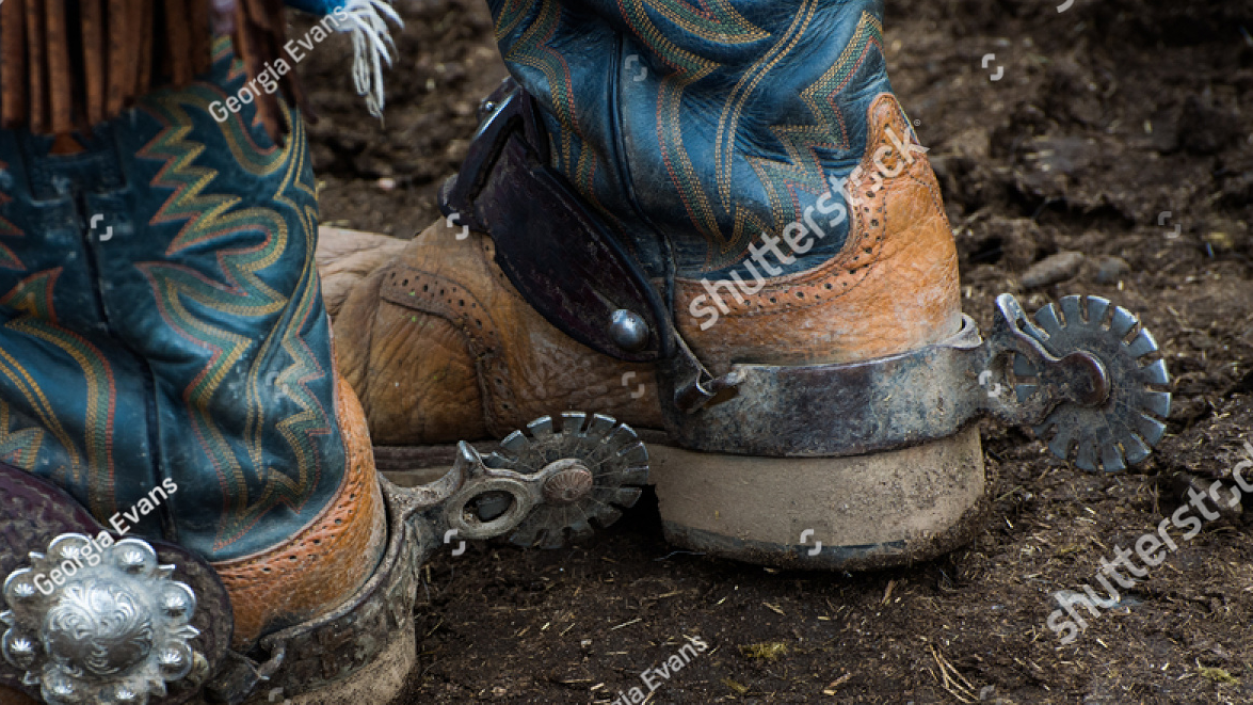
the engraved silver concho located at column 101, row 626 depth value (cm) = 51
